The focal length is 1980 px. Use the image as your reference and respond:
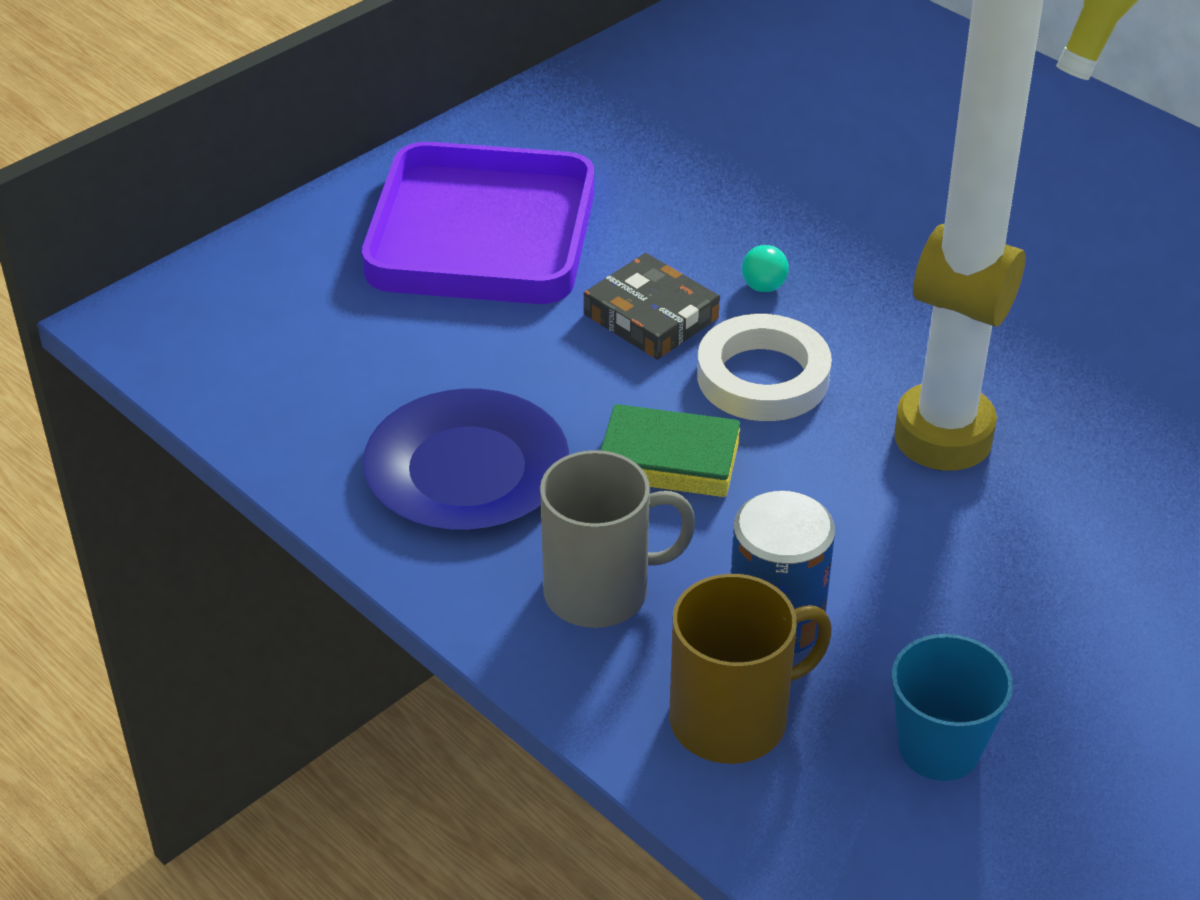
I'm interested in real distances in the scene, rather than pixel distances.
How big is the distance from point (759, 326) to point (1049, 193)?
37.9 centimetres

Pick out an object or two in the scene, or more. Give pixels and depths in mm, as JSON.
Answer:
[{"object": "sponge", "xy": [675, 447], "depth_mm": 1630}, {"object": "plate", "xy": [463, 458], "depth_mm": 1653}]

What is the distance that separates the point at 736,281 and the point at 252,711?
0.855 m

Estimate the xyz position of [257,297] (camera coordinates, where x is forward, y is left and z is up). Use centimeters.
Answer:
(181.6, 31.4, 14.0)

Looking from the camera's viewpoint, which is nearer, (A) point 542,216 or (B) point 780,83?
(A) point 542,216

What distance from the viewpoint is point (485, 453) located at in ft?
5.436

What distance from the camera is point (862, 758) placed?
1.428m

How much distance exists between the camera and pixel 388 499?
1.603 m

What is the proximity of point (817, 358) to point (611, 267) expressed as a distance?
9.43 inches

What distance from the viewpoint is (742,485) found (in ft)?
5.363

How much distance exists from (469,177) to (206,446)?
43.5 centimetres

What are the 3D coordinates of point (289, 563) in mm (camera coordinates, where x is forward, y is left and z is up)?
(2228, 349, -128)

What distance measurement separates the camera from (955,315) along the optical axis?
155.4cm

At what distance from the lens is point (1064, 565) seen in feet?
5.144

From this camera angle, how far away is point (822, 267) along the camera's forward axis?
6.063 feet

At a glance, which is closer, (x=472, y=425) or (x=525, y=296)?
(x=472, y=425)

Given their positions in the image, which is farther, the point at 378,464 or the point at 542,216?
the point at 542,216

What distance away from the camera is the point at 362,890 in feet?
7.610
